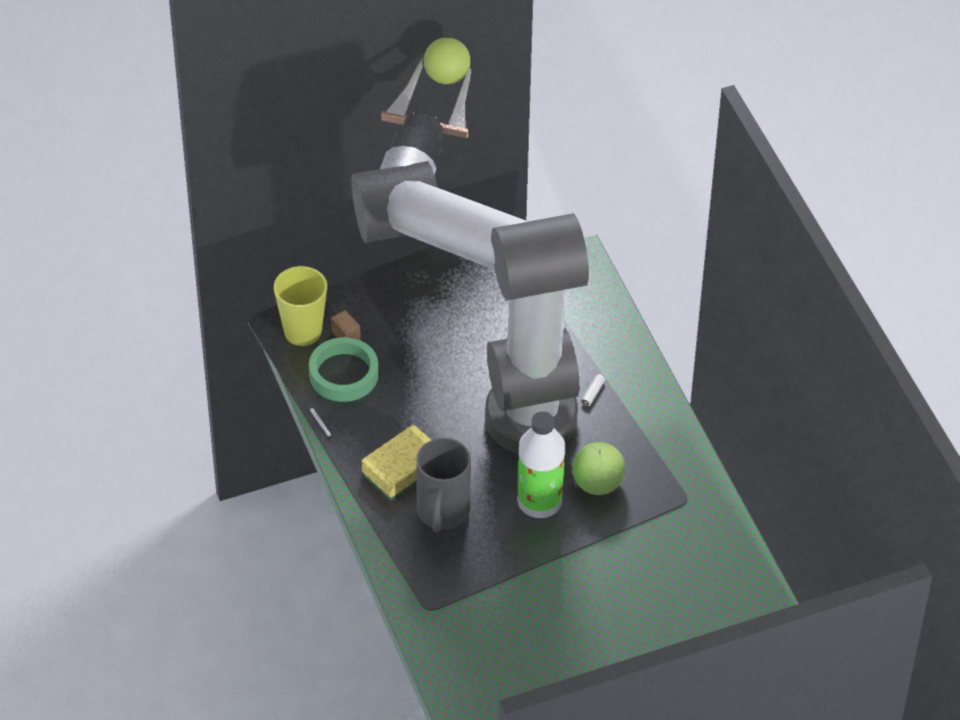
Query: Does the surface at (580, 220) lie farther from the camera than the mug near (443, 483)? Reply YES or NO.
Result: YES
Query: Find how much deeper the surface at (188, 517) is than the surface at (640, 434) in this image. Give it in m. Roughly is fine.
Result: Around 0.9 m
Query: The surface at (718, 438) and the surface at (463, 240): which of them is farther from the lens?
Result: The surface at (718, 438)
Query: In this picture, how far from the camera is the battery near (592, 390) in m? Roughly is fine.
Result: Around 4.3 m
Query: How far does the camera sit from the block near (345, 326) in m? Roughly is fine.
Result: Around 4.4 m
